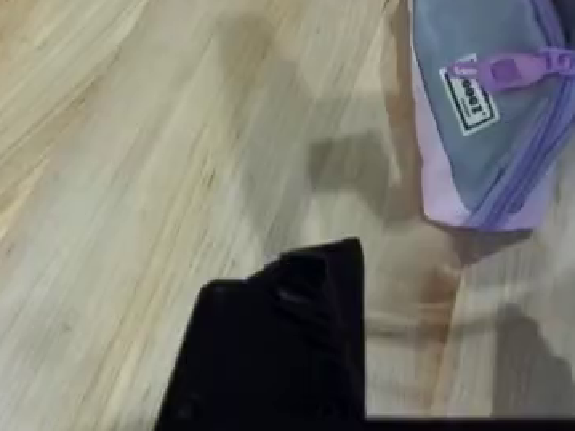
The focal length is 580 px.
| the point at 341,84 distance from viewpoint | 0.35 meters |
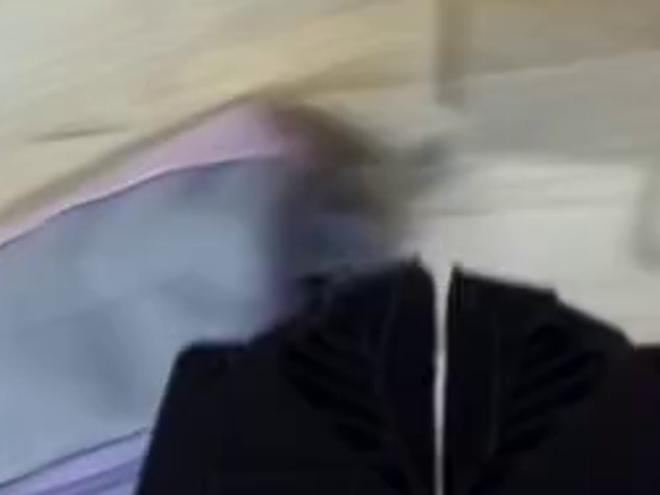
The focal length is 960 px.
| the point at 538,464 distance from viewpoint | 0.12 meters |
